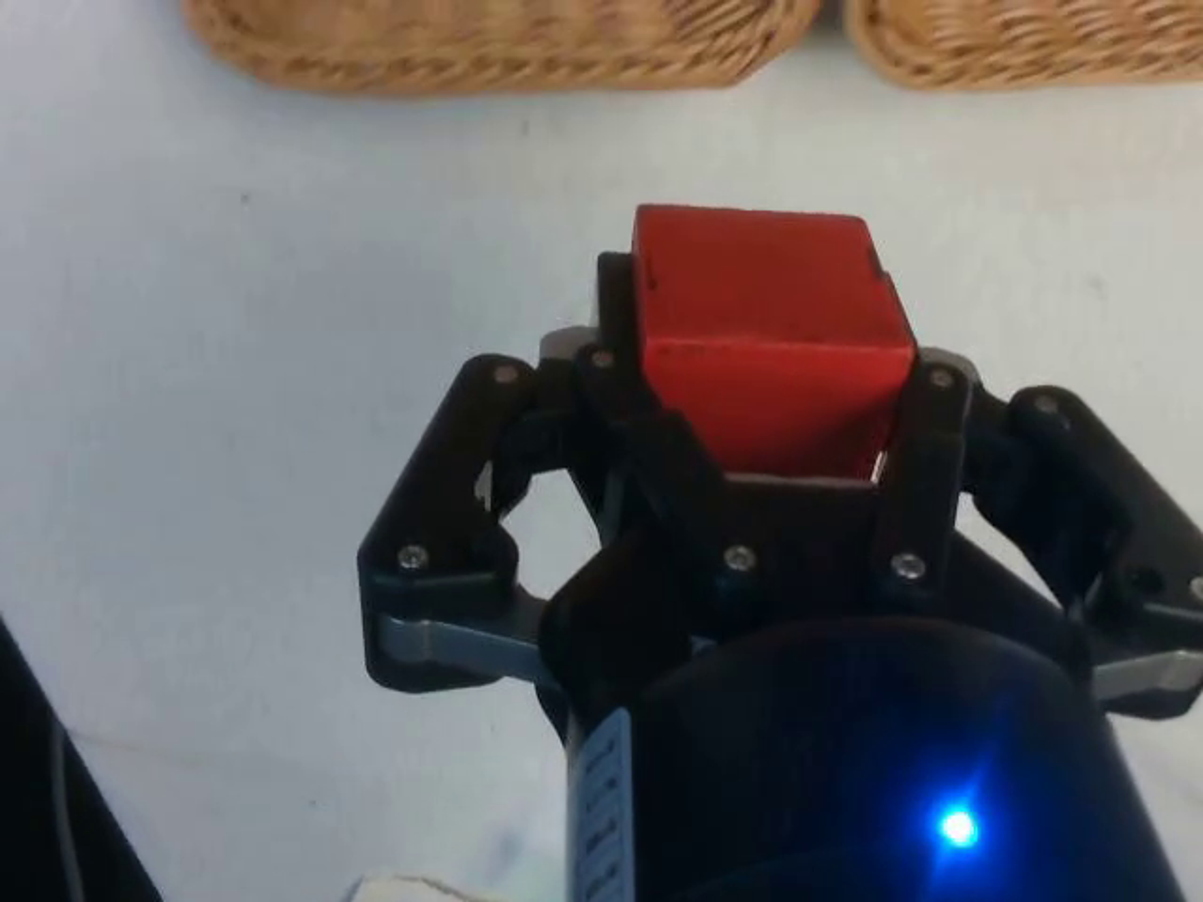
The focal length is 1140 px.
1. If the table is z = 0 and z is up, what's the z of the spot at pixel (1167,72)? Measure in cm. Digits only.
5.1
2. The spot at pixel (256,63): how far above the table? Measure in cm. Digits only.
6.3
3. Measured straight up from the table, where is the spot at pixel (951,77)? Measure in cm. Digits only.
6.0
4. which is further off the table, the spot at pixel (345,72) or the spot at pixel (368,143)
spot at pixel (345,72)
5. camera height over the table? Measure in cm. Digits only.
41.9
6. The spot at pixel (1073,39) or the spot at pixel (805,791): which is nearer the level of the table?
spot at pixel (1073,39)
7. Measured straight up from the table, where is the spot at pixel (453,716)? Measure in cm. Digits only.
0.0
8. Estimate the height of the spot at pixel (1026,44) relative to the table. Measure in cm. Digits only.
5.2
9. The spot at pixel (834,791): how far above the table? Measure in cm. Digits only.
36.0
